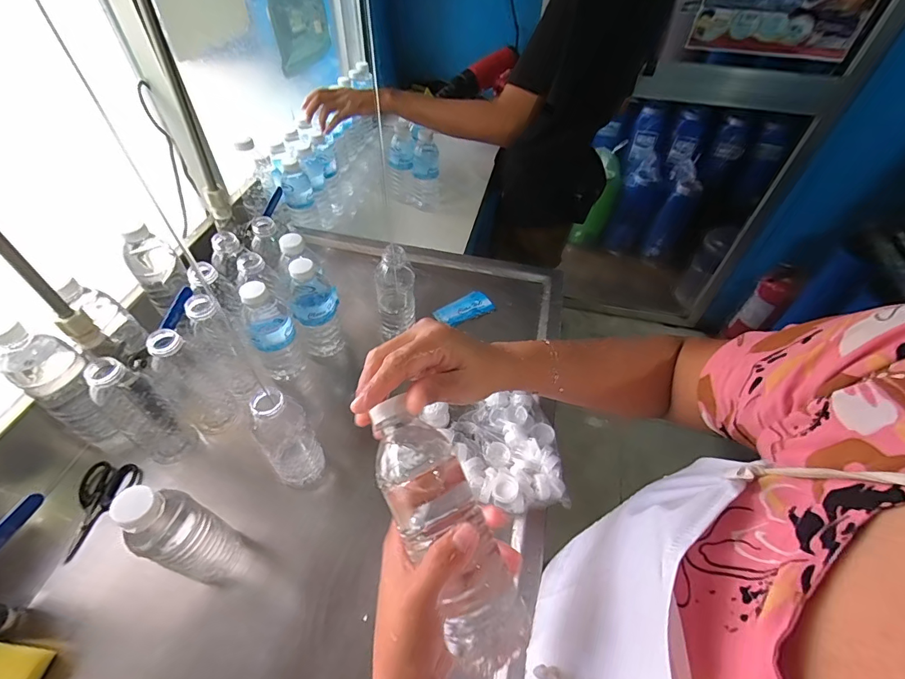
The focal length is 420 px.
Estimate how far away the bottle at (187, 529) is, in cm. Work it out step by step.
Endpoints: (110, 505), (265, 572)
Real size ≈ 16.4 cm
Size in pixels = √((265 - 110)² + (572 - 505)²) = 169 px
Distance from the camera = focal length · real size / size in pixels = 420 · 16.4 / 169 = 40.8 cm
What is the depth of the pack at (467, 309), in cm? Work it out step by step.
Endpoints: (434, 319), (489, 298)
Real size ≈ 10.2 cm
Size in pixels = √((489 - 434)² + (319 - 298)²) = 59 px
Distance from the camera = focal length · real size / size in pixels = 420 · 10.2 / 59 = 72.6 cm
